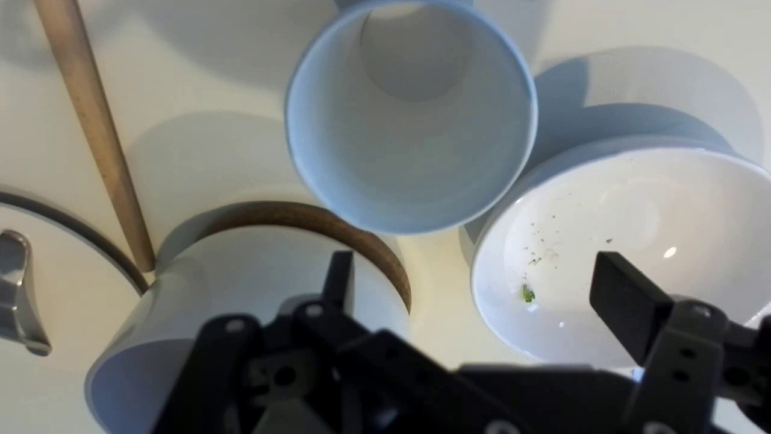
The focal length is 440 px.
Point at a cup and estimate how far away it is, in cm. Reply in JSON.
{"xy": [411, 107], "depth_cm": 27.0}
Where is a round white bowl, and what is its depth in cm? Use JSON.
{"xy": [654, 198], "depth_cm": 28.7}
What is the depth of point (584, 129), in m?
0.270
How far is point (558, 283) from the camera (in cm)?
33.4
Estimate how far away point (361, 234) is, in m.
0.323
